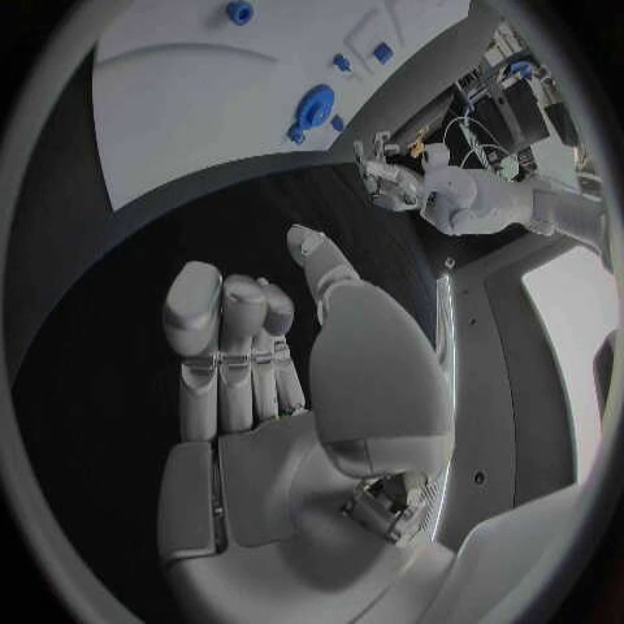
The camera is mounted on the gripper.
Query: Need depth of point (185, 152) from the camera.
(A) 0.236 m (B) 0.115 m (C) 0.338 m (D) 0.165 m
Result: B
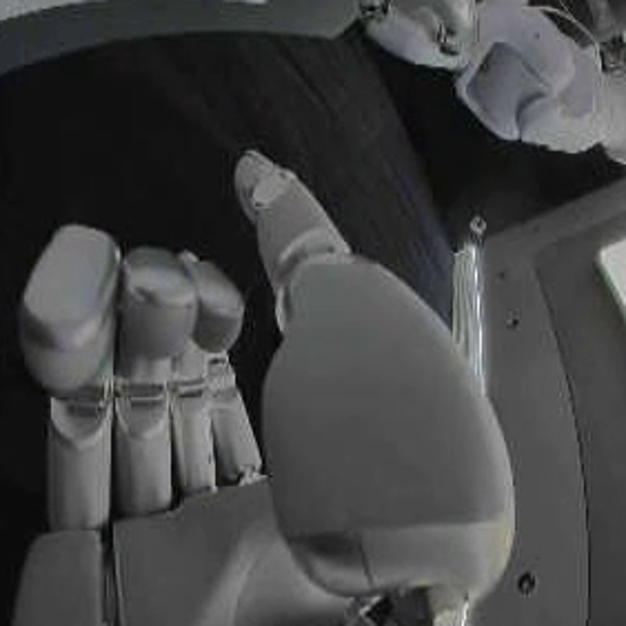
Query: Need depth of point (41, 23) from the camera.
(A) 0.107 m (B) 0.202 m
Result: A
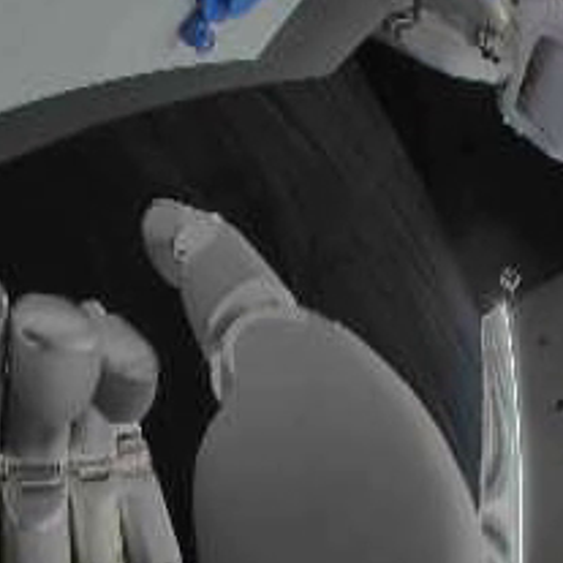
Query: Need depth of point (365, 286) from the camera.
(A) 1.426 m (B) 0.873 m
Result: A
